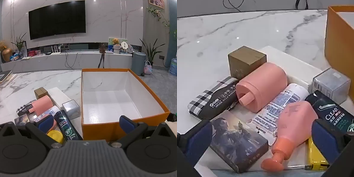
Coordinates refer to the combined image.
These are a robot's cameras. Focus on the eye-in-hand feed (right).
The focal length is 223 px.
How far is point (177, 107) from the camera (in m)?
0.38
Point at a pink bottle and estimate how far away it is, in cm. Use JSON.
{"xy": [292, 131], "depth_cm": 27.4}
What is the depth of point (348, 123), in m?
0.28
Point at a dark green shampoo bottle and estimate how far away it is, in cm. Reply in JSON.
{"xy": [341, 117], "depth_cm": 29.5}
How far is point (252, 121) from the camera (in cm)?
33.2
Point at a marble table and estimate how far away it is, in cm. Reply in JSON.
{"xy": [177, 51], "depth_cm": 54.9}
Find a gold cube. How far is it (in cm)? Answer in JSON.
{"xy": [247, 61], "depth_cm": 38.0}
